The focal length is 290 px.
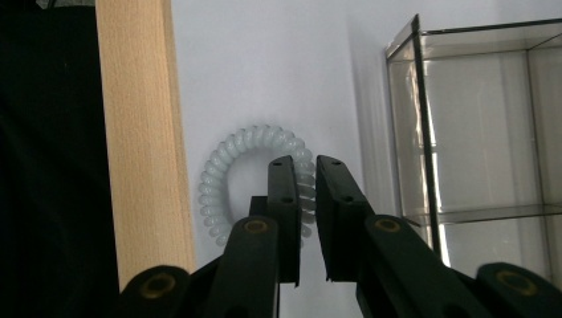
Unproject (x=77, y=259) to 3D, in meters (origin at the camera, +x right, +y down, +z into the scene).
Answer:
(-0.145, 0.072, 0.204)

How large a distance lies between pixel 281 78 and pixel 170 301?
103 mm

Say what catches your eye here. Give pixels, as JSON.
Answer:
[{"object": "spiral hair tie", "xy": [228, 170]}]

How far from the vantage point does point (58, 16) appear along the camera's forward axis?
0.237 metres

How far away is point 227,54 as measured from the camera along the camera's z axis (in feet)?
0.425

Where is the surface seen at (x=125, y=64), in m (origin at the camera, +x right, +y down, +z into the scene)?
(-0.080, -0.049, 0.148)

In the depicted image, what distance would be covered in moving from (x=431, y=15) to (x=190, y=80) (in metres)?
0.115

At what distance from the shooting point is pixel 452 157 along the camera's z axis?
0.437ft

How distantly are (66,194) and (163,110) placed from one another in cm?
12.3

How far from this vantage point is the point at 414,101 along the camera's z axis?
133 millimetres

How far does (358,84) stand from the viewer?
132mm

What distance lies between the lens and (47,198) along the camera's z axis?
203 millimetres

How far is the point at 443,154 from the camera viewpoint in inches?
5.23

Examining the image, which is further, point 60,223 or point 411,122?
point 60,223

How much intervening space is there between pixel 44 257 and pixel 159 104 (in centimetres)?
15.4

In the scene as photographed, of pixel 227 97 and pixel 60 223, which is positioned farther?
pixel 60 223

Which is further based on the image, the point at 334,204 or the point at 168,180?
the point at 168,180

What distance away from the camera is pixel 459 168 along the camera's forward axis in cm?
13.3
